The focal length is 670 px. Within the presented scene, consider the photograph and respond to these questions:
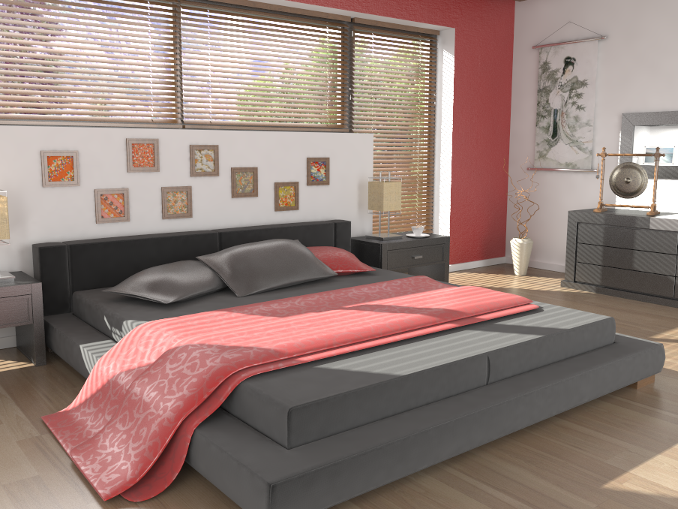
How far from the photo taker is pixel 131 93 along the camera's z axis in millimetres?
4140

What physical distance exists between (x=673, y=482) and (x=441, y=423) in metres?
0.78

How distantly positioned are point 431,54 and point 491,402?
4070 millimetres

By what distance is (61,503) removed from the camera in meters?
2.04

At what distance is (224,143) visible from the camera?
4298 mm

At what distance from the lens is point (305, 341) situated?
99.1 inches

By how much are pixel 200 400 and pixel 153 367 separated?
37 cm

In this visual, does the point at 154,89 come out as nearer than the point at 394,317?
No

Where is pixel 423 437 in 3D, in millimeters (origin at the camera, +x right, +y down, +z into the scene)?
(270, 585, 2151)

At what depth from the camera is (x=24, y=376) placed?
316 centimetres

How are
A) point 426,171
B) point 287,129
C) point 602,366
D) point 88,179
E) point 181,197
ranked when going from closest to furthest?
point 602,366 < point 88,179 < point 181,197 < point 287,129 < point 426,171

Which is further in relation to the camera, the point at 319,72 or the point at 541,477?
the point at 319,72

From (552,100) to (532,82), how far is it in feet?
0.93

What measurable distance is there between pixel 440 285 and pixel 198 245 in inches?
58.7

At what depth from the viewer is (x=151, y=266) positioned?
3889 millimetres

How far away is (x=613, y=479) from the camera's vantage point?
7.32ft

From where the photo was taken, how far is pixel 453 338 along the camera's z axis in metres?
2.74

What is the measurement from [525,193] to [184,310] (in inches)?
157

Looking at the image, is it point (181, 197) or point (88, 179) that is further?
point (181, 197)

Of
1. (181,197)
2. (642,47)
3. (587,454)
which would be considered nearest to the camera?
(587,454)

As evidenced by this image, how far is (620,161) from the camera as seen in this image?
17.8ft

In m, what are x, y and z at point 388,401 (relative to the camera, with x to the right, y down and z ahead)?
(0.17, 0.49, 2.25)

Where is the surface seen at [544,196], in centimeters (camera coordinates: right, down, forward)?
(186, -53, 604)
